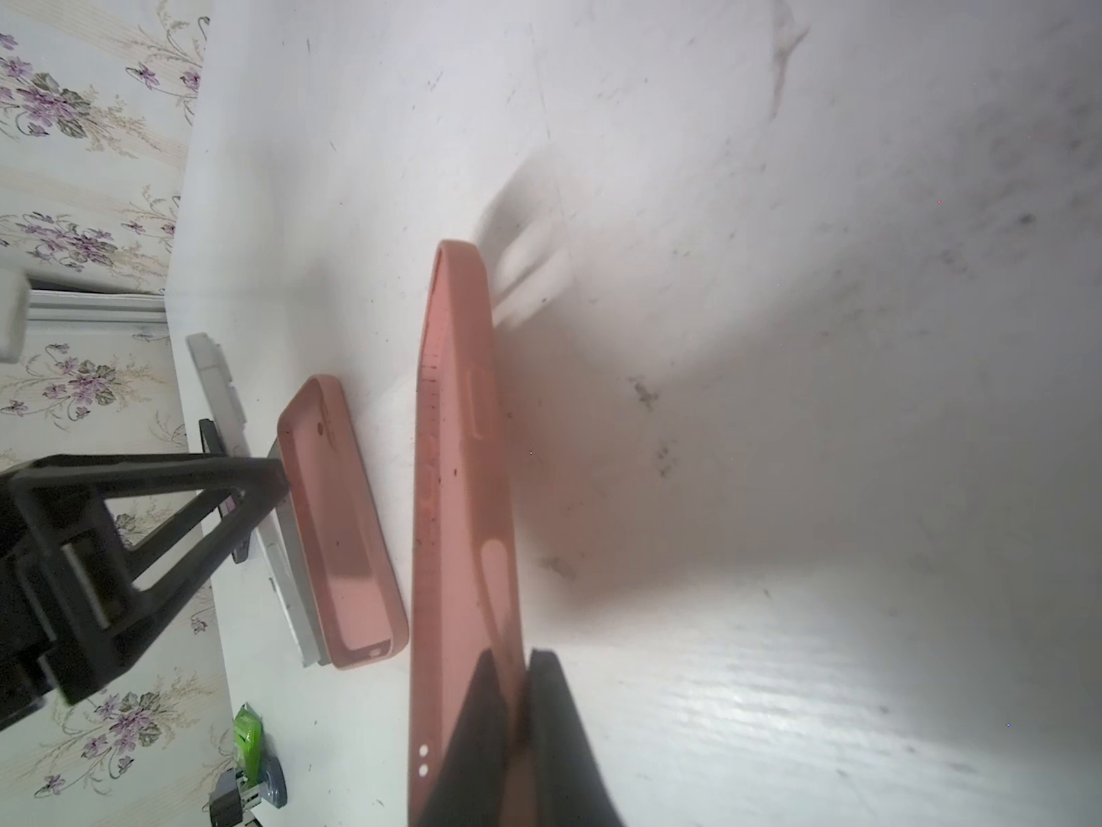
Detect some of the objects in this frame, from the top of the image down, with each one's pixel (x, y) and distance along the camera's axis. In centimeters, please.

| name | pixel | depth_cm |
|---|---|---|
| bright green object | [248, 739] | 49.3 |
| black plastic object | [273, 785] | 45.6 |

